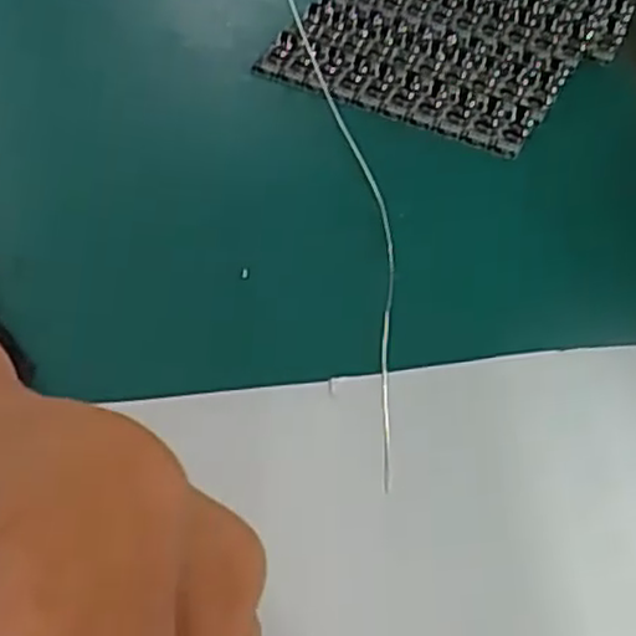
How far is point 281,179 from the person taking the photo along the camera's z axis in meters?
0.376

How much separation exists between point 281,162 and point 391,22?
7.3 centimetres

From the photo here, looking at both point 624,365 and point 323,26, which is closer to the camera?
point 624,365

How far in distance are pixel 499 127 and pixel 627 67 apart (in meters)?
0.066

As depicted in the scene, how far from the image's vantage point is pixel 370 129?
1.047ft

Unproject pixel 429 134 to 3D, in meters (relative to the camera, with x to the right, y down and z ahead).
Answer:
(0.040, -0.066, 0.312)

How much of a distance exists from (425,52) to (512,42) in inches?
1.43

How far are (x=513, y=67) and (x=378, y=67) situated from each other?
5.1 cm

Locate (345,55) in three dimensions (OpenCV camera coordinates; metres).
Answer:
(0.011, -0.101, 0.332)

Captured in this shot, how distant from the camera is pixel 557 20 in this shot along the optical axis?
1.120 ft

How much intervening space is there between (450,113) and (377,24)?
2.29 inches

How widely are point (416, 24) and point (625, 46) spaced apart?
0.082 metres

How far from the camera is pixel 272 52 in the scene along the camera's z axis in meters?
0.341

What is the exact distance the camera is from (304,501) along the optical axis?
0.222 meters

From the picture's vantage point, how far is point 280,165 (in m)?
0.370

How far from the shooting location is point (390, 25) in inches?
13.46

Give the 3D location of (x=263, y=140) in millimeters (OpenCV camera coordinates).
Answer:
(-23, -75, 366)

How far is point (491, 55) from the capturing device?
1.078ft

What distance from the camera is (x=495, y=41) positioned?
337mm
